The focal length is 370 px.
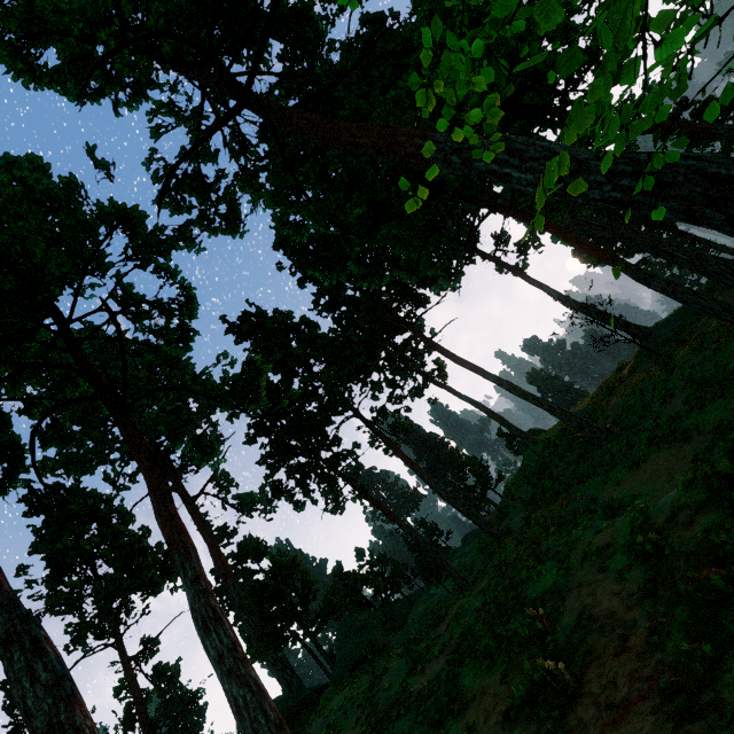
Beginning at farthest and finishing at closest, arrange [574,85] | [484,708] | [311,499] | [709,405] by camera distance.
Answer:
[311,499]
[574,85]
[709,405]
[484,708]

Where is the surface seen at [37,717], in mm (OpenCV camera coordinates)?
(-7209, 7660, 8023)

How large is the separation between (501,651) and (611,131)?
48.1 feet

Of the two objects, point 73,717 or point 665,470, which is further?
point 665,470

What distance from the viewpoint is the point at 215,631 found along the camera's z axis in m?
8.28

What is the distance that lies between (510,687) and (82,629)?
32762 millimetres

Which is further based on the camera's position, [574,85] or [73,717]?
[574,85]

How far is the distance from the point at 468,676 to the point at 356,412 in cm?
2059

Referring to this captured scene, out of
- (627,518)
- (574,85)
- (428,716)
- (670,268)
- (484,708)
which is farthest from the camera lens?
(670,268)

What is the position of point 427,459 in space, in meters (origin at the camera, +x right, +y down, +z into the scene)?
(11.48, 17.61, 70.00)

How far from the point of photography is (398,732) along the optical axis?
12.4 metres

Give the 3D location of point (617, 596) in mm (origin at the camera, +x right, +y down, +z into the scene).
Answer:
(6279, 5761, 9195)

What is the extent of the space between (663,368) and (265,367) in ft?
68.4

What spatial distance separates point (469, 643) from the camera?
13562 millimetres

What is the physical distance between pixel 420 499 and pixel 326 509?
199ft

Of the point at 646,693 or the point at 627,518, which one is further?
the point at 627,518

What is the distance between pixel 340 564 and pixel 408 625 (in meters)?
12.7

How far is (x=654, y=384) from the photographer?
19.5m

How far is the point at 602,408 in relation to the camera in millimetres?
24922

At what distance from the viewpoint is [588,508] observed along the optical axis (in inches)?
667

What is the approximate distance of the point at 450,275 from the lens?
53.0 ft

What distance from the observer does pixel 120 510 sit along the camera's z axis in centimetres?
3206

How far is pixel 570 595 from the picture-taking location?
11.4 m
